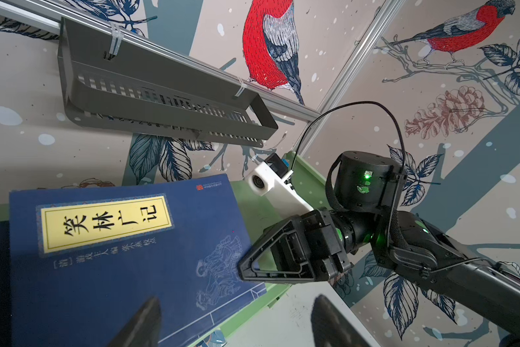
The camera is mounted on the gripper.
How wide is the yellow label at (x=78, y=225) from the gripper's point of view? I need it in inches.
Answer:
1.2 in
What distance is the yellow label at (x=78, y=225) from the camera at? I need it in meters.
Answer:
0.171 m
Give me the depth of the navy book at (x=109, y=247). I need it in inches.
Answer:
6.9 in
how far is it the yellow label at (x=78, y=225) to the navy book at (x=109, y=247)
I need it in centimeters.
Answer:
2.7 cm
